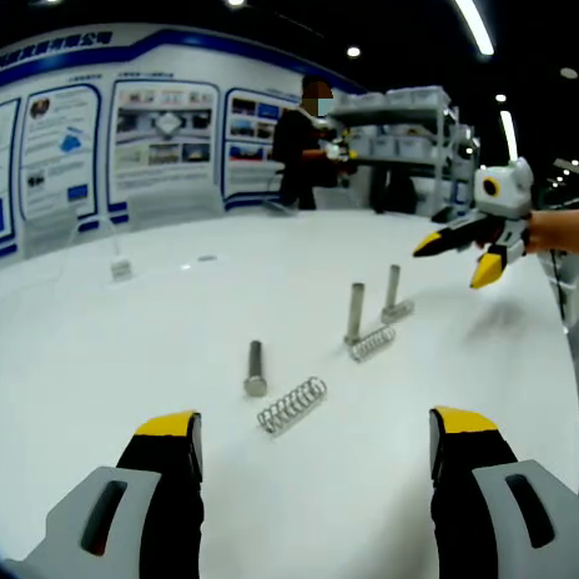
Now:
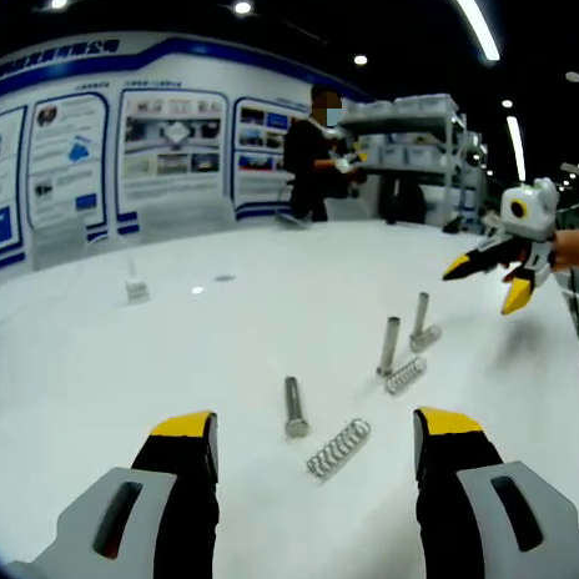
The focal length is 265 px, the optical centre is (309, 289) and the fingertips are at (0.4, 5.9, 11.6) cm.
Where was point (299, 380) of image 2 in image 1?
[264, 344]
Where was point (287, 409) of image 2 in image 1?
[249, 370]
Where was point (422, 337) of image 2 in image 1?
[394, 310]
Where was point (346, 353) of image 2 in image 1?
[315, 323]
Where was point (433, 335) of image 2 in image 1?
[406, 308]
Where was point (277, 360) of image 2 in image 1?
[247, 328]
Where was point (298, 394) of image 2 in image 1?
[262, 357]
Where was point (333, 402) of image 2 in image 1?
[296, 365]
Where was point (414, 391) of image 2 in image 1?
[380, 358]
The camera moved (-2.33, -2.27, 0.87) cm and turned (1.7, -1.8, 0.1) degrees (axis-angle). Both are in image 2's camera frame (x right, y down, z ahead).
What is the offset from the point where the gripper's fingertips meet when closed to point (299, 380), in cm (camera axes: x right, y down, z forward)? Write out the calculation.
Same point in image 1: (264, 344)
Lens distortion: small
Corrected for the turn = (264, 344) rotated by (-1.7, 1.8, -0.1) degrees = (272, 352)
Disparity in y = 352 - 380 = -28 px
Pixels from centre = 352 - 289 = 63 px
Depth = (focal length * move down - pixels from centre * move ahead) / disparity = (265 * (-2.27) - 63 * 0.87) / (-28) = (-601.55 - 54.81) / (-28) = -656.36 / (-28) = 23.4 cm
Right of the camera ≈ -1.0 cm
Down from the camera ≈ 8.5 cm
From the fingertips = (right, down, depth) - fingertips = (-1.0, 8.5, 23.4) - (0.4, 5.9, 11.6) = (-1.4, 2.6, 11.8) cm
Between the fingers? no
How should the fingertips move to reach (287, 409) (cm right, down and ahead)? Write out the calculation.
Same point in image 1: (249, 370)
Lens distortion: too large to triangulate
Estimated depth ≈ 17.8 cm
Right of the camera ≈ -1.6 cm
Down from the camera ≈ 8.8 cm
From the fingertips = (right, down, depth) - fingertips = (-1.6, 8.8, 17.8) - (0.4, 5.9, 11.6) = (-2.0, 2.9, 6.2) cm
Between the fingers? no
